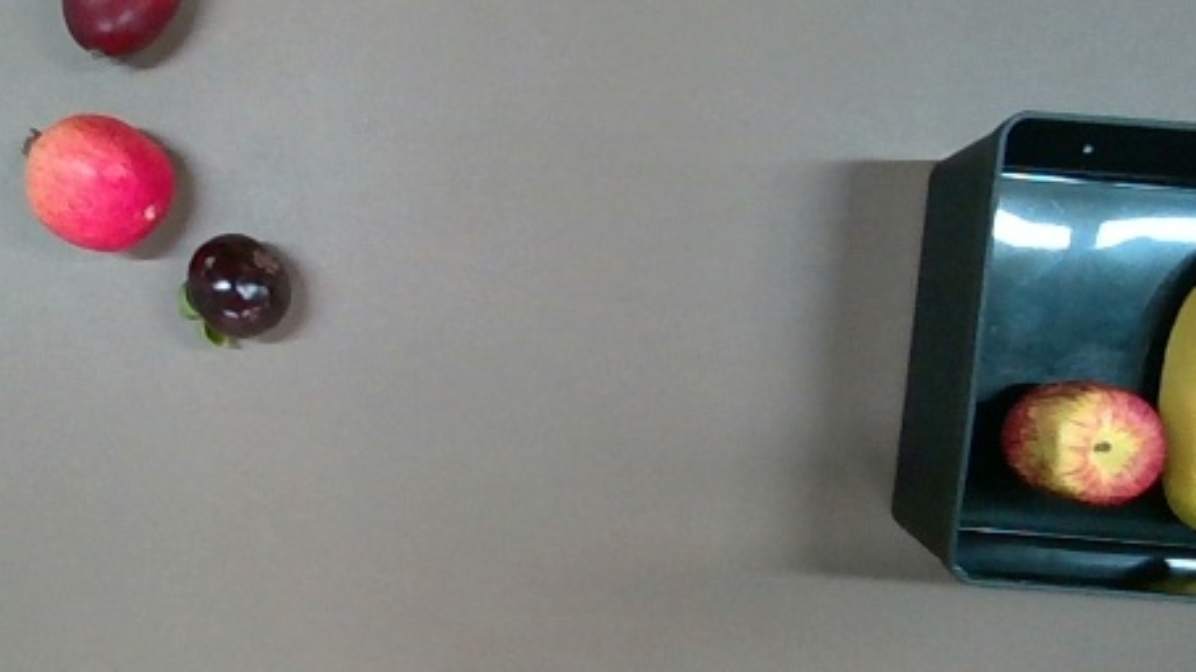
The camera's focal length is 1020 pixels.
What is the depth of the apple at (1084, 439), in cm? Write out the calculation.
True span: about 6.3 cm
Edges: (1070, 496), (1098, 384)
Span in the image = sqrt((1098 - 1070)^2 + (496 - 384)^2) = 115 px
Depth = focal length * true span / span in the image = 1020 * 6.3 / 115 = 55.9 cm
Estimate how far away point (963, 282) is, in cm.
53.5
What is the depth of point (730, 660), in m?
0.64
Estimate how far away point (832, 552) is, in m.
0.63
